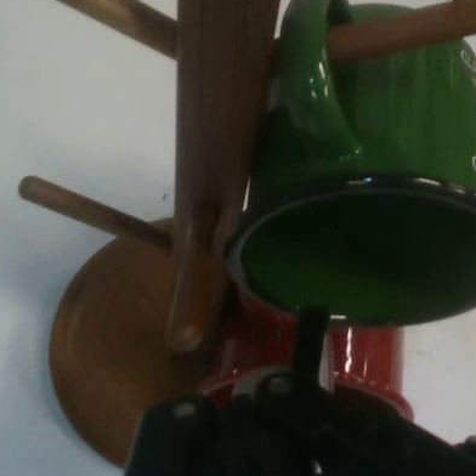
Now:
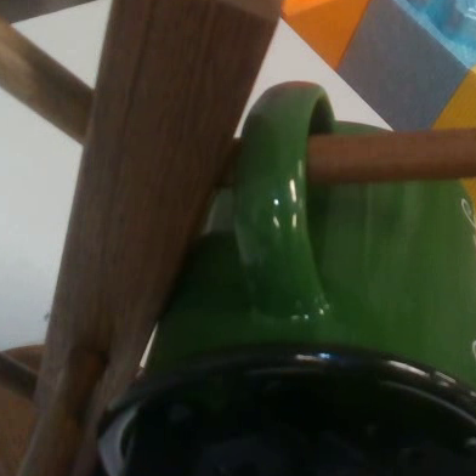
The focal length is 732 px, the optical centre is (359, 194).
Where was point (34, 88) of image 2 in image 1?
[137, 26]
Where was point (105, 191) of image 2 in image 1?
[196, 90]
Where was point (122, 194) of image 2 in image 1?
[208, 91]
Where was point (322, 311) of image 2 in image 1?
[357, 151]
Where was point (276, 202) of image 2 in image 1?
[311, 80]
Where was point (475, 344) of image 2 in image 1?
[474, 158]
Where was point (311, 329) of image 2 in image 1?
[353, 164]
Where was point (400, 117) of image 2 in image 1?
out of view
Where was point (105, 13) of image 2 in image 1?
out of view
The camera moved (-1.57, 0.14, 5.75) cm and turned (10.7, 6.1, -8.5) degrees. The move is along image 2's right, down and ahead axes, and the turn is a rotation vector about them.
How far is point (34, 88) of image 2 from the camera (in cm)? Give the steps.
Same point in image 1: (137, 26)
Lens distortion: small
Without the rotation = (137, 26) rotated by (-10.7, -6.1, 8.5) degrees = (75, 125)
Disparity in x = 75 − 34 = 41 px
Pixels from centre = 75 − 359 = -284 px
Depth = (focal length × move right − pixels from centre × move ahead) / disparity = (732 × (-1.57) − (-284) × 5.75) / 41 = (-1149.24 − (-1633)) / 41 = 483.76 / 41 = 11.8 cm
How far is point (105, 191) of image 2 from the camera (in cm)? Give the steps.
Same point in image 1: (196, 90)
Lens distortion: small
Without the rotation = (196, 90) rotated by (-10.7, -6.1, 8.5) degrees = (122, 197)
Disparity in x = 122 − 105 = 17 px
Pixels from centre = 122 − 359 = -237 px
Depth = (focal length × move right − pixels from centre × move ahead) / disparity = (732 × (-1.57) − (-237) × 5.75) / 17 = (-1149.24 − (-1362.75)) / 17 = 213.51 / 17 = 12.6 cm
